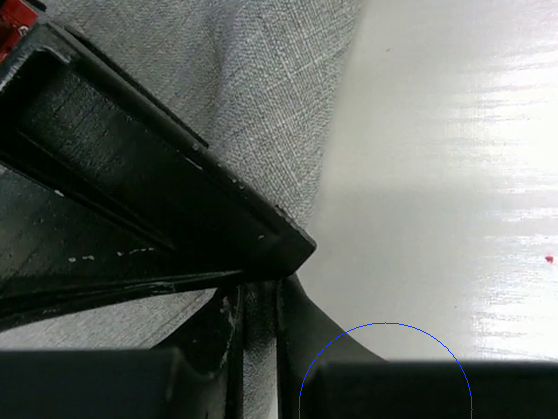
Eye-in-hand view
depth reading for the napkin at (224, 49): 0.145 m.
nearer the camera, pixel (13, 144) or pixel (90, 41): Pixel (13, 144).
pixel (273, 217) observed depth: 0.119 m.
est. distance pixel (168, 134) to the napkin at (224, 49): 0.054 m.
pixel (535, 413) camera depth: 0.033 m.
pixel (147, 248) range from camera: 0.116 m.
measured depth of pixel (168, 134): 0.104 m.
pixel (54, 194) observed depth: 0.106 m.
